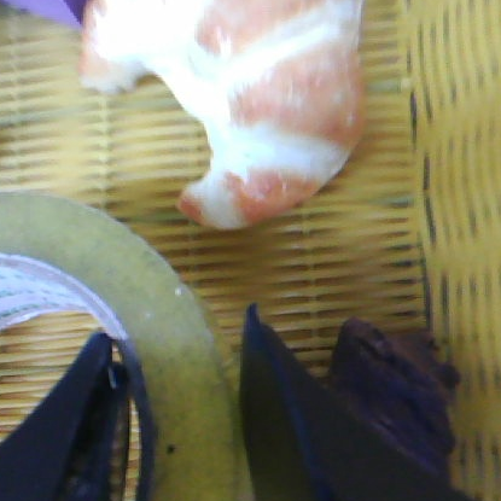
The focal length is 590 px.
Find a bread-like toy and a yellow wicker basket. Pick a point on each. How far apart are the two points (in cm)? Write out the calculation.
Bread-like toy: pixel (246, 71), depth: about 17.7 cm
Yellow wicker basket: pixel (490, 179), depth: about 17.5 cm
Offset in the image plane: about 7.8 cm
Depth offset = 17.7 - 17.5 = 0.2 cm
Straight-line distance = sqrt(offset in the image plane^2 + depth offset^2) = sqrt(7.8^2 + 0.2^2) = 7.8 cm
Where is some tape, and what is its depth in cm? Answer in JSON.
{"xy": [187, 322], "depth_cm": 10.8}
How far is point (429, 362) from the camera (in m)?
0.18
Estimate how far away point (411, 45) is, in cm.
21.1
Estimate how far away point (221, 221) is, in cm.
19.2
